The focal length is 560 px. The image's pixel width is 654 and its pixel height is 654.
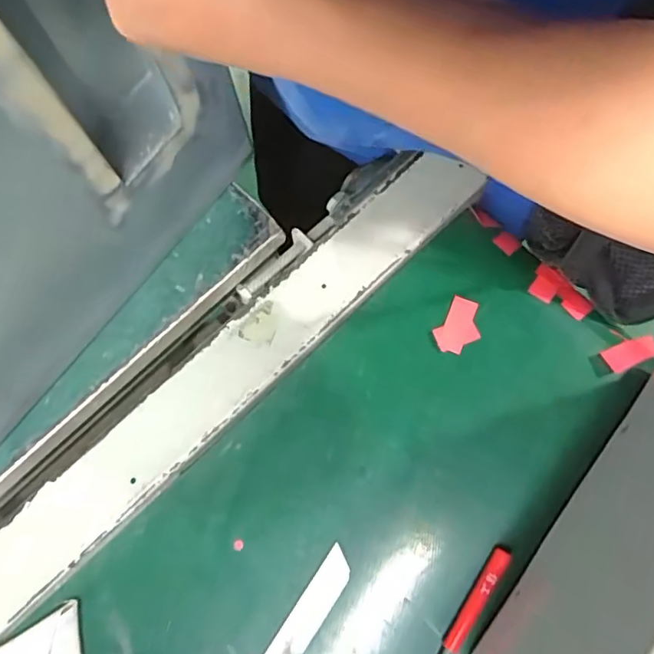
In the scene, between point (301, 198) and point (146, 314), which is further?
point (301, 198)

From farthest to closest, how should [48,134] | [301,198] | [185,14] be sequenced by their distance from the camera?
[301,198] > [48,134] > [185,14]

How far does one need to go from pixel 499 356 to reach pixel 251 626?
214 millimetres

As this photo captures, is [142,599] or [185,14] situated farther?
[142,599]

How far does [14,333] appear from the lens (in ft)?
1.01

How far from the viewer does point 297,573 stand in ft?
1.05

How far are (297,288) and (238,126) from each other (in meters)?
0.12

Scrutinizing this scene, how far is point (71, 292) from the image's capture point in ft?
1.06

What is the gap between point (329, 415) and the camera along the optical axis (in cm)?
34.6

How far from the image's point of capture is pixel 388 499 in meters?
0.33

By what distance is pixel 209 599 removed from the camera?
0.32 m

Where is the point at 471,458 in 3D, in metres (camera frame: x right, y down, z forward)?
(0.087, 0.079, 0.333)

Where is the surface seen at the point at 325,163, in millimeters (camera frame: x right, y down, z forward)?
(-1, -169, 571)

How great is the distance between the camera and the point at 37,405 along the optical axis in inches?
14.15

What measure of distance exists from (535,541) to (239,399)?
0.631 feet

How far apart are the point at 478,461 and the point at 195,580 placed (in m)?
0.18

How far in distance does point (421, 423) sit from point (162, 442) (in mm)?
158

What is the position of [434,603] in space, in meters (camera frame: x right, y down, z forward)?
(0.061, 0.155, 0.314)

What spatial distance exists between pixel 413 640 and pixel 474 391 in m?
0.14

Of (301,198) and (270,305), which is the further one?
(301,198)

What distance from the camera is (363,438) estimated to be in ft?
1.12

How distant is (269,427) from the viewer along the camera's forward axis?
34.7 cm

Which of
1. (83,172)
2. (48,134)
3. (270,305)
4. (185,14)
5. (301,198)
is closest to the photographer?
(185,14)
